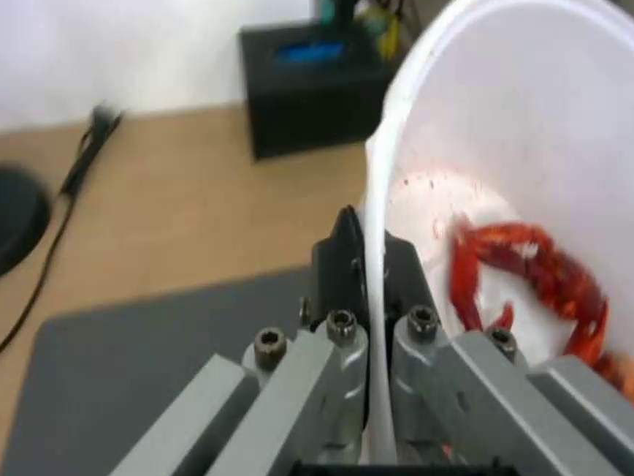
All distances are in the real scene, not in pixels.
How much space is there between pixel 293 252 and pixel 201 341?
132mm

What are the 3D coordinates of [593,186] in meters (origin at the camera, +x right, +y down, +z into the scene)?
(0.159, -0.022, 0.198)

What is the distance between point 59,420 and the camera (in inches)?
13.33

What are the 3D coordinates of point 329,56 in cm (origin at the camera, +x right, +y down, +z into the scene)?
(1.8, -19.2, 49.8)

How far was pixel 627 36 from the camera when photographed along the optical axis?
164 mm

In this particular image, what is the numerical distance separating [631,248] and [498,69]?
0.109 metres

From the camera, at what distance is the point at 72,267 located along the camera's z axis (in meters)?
0.431

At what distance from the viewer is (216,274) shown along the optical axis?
1.396 feet

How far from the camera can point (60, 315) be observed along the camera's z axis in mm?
395

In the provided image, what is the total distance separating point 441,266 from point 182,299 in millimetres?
307

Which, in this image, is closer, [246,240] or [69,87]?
[246,240]

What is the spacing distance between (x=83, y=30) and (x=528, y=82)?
56.7cm

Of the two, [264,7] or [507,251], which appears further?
[264,7]

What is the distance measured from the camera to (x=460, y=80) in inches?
7.03

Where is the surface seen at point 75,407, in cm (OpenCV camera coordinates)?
(-23.2, 12.3, 34.5)

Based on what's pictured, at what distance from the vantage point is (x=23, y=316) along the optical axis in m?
0.392

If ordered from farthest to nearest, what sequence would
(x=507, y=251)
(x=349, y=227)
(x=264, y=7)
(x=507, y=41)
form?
(x=264, y=7)
(x=507, y=251)
(x=507, y=41)
(x=349, y=227)

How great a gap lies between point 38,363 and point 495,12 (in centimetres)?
45.6

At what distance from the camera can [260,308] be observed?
40.0 cm

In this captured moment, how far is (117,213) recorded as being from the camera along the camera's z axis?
0.476 meters

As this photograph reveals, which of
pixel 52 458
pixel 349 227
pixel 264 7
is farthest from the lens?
pixel 264 7

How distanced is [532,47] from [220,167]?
16.85 inches
